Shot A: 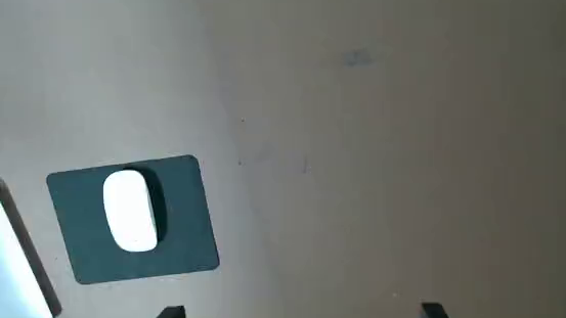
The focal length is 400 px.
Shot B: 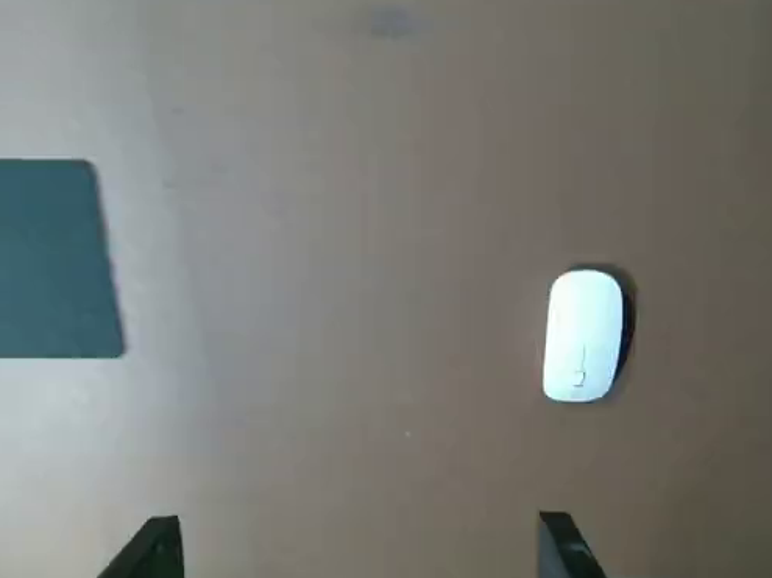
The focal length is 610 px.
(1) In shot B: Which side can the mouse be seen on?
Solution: Right.
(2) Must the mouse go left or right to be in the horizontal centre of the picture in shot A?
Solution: Right.
